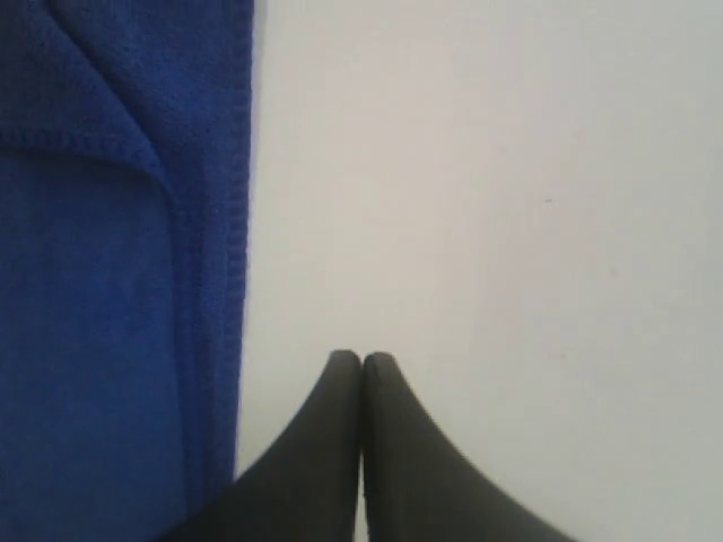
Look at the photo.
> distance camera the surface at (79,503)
18.5 cm.
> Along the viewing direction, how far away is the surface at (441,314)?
16.9 cm.
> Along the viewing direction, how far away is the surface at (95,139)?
16.5 cm.
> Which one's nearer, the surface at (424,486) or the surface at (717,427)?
The surface at (424,486).
